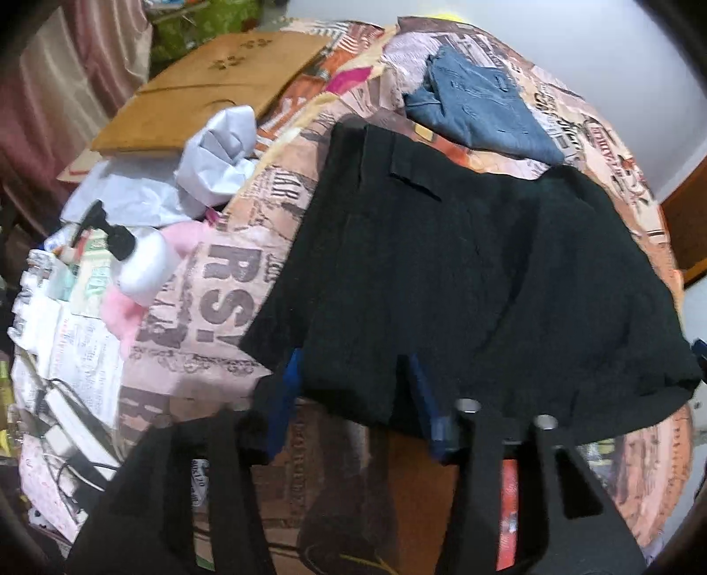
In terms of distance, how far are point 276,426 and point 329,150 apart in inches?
6.34

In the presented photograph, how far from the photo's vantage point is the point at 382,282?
0.423 feet

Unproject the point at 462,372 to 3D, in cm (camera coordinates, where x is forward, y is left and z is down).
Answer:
(11.4, -4.9, 4.0)

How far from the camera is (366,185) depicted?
0.154 m

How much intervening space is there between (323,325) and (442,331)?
5.6cm

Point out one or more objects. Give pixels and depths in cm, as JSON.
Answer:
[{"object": "black pants", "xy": [464, 274], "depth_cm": 14.2}, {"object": "folded blue jeans", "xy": [482, 111], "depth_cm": 31.7}]

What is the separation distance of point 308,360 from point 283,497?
0.216 feet

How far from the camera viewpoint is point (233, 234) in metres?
0.137

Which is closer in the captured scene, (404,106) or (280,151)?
(280,151)

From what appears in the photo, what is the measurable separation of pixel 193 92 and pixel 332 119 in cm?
34.2

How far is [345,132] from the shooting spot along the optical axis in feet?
0.546

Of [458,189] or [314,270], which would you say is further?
[458,189]

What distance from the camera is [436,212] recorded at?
16.4cm

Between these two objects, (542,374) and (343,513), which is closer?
(343,513)

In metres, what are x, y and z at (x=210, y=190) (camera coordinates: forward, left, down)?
(0.256, 0.159, -0.104)

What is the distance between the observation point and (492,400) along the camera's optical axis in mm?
106

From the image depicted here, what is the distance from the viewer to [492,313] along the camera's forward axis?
13.0cm

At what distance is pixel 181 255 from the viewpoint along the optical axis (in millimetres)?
275
